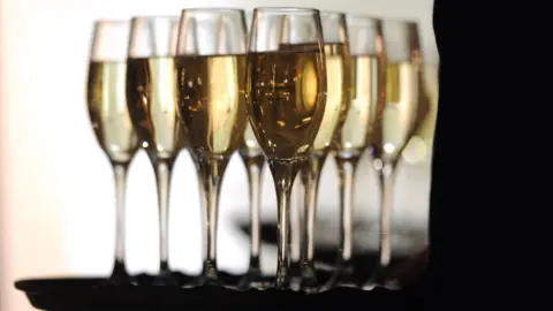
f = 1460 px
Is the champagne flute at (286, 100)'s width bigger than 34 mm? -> Yep
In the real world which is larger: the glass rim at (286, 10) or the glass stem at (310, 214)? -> glass stem
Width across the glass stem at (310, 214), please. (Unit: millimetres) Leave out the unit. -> 10
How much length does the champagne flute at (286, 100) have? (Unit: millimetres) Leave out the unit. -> 202
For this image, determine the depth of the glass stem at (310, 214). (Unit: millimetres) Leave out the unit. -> 1188
